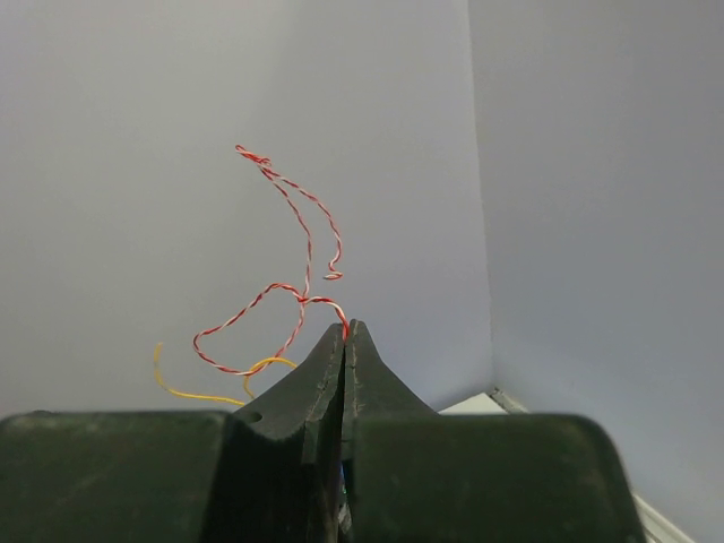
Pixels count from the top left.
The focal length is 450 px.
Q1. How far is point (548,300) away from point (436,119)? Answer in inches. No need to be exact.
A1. 14 in.

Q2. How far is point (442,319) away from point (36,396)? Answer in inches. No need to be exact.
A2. 27 in.

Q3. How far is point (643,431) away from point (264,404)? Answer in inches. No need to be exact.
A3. 29 in.

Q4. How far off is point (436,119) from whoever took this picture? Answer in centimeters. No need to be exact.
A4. 75 cm.

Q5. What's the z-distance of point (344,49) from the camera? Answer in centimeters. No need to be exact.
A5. 65 cm.

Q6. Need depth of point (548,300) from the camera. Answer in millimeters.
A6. 757 mm.

